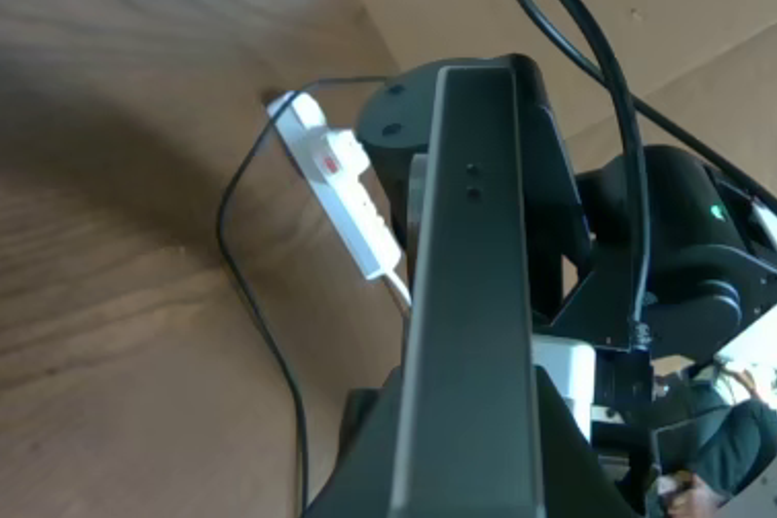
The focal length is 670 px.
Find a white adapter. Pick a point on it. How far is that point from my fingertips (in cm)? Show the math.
Where the fingertips would meet: at (481, 401), depth ≈ 9.5 cm
White adapter: at (325, 151), depth ≈ 66.0 cm
Forward = object depth - fingertip depth = 66.0 - 9.5 = 56.5 cm
Right of the fingertips ≈ -16.0 cm
Down from the fingertips ≈ -4.8 cm
Straight-line distance = √(forward² + right² + down²) = √(56.5² + (-16.0)² + (-4.8)²) = 58.9 cm
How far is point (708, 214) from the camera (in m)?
0.271
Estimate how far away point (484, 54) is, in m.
1.042
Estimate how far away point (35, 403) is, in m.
0.340
